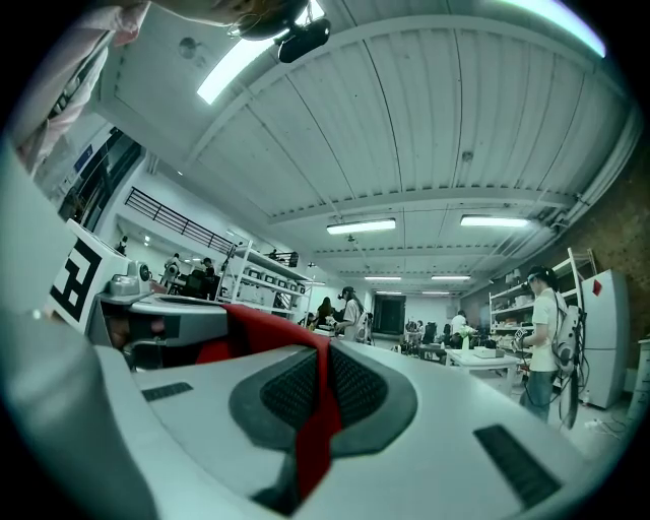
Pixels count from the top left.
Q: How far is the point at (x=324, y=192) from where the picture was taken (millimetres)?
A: 2419 millimetres
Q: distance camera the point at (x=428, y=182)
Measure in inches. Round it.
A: 71 inches
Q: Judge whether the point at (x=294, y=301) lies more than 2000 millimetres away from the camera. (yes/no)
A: yes
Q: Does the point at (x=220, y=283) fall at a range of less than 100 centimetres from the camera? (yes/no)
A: no
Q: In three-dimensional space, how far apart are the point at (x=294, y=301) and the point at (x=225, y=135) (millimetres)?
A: 3705 millimetres
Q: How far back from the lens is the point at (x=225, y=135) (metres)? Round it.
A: 1.52 metres
